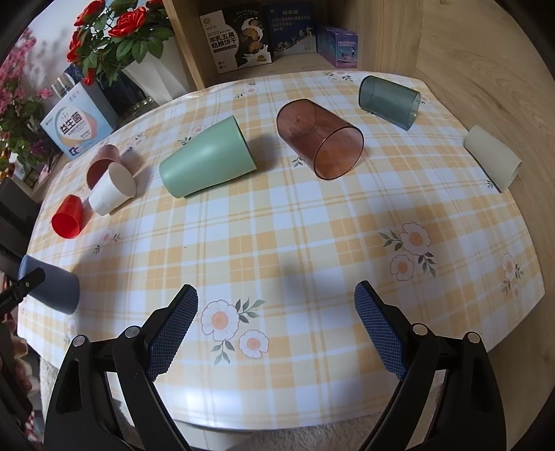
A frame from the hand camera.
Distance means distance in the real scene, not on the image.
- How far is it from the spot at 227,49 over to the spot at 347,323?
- My estimate is 71.2 centimetres.
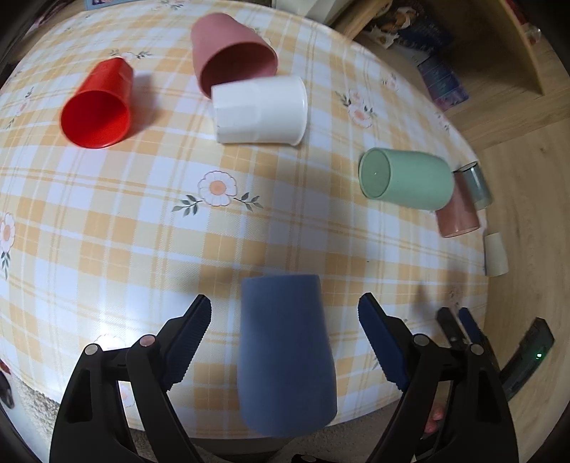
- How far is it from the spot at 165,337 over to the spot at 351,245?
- My estimate is 18.2 centimetres.
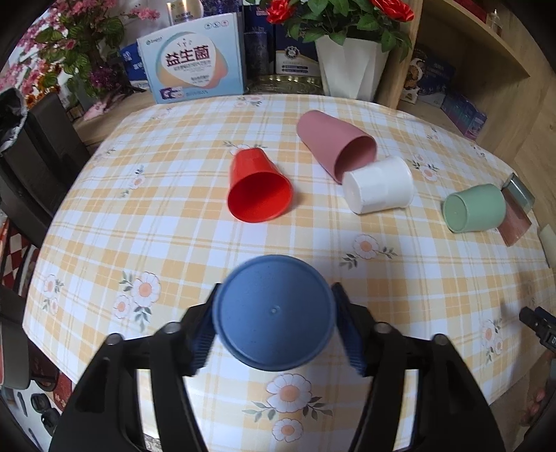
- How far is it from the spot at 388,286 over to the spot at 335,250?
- My estimate is 6.9 centimetres.
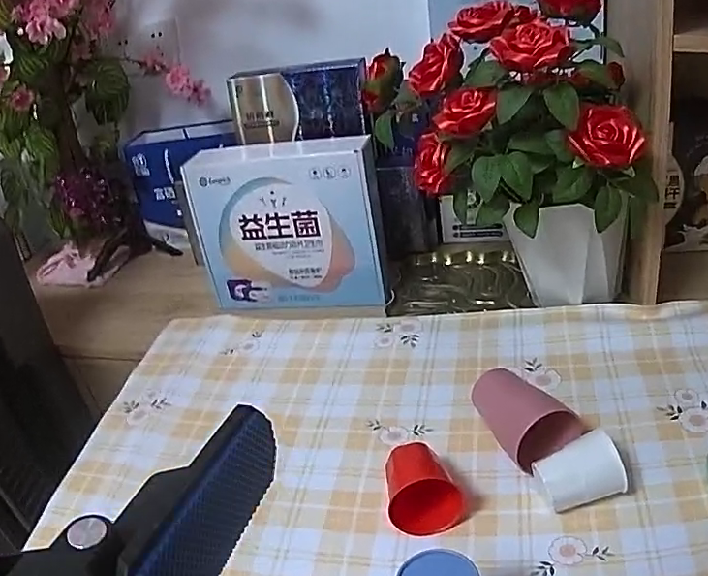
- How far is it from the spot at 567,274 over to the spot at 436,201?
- My estimate is 31.9 centimetres.
